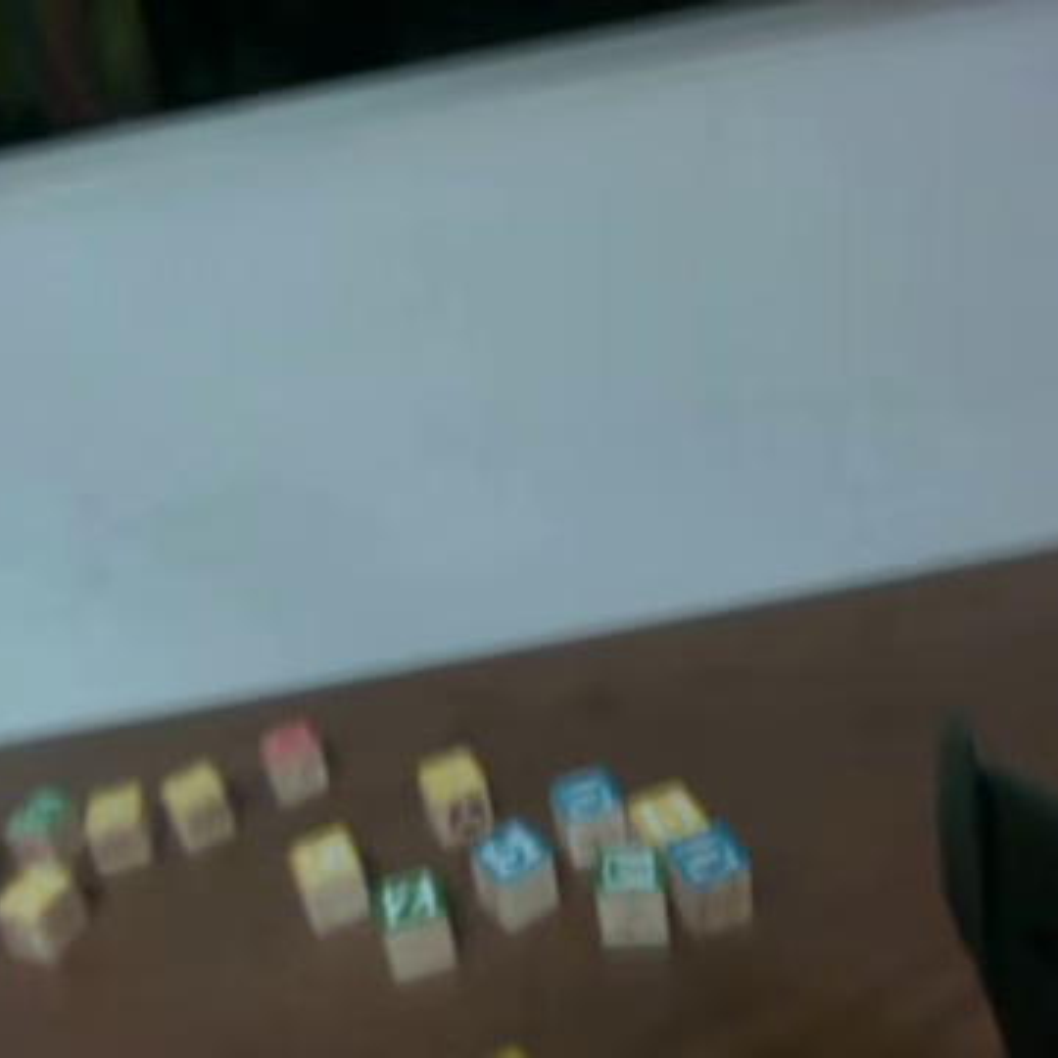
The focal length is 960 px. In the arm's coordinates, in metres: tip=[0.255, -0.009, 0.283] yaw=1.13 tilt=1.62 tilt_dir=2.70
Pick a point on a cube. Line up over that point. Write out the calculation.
Cube: at (409, 897)
Going straight down, the gripper lands: below the picture
Offset right in the picture ≈ -0.060 m
Offset up in the picture ≈ 0.271 m
Picture right, in the arm's axes = (cos(yaw), sin(yaw)) = (cos(1.13), sin(1.13)) = (0.427, 0.904)
Picture up, in the arm's axes = (-sin(yaw), cos(yaw)) = (-0.904, 0.427)
Move = offset right · picture right + offset up · picture up = -0.060 · (0.427, 0.904) + 0.271 · (-0.904, 0.427) = (-0.271, 0.061) m
Goal = tip + move = (0.255, -0.009) + (-0.271, 0.061) = (-0.016, 0.052) m
Length of the move = √((-0.271)² + 0.061²) = 0.278 m
Lined up before the move (within 0.02 m)? 0.278 ≥ 0.02, so no
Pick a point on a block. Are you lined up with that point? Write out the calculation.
Block: at (515, 877)
Going straight down, the gripper lands: below the picture
Offset right in the picture ≈ -0.010 m
Offset up in the picture ≈ 0.275 m
Picture right, in the arm's axes = (cos(yaw), sin(yaw)) = (cos(1.13), sin(1.13)) = (0.427, 0.904)
Picture up, in the arm's axes = (-sin(yaw), cos(yaw)) = (-0.904, 0.427)
Move = offset right · picture right + offset up · picture up = -0.010 · (0.427, 0.904) + 0.275 · (-0.904, 0.427) = (-0.253, 0.108) m
Goal = tip + move = (0.255, -0.009) + (-0.253, 0.108) = (0.002, 0.099) m
Length of the move = √((-0.253)² + 0.108²) = 0.275 m
Lined up (within 0.02 m)? 0.275 ≥ 0.02, so no
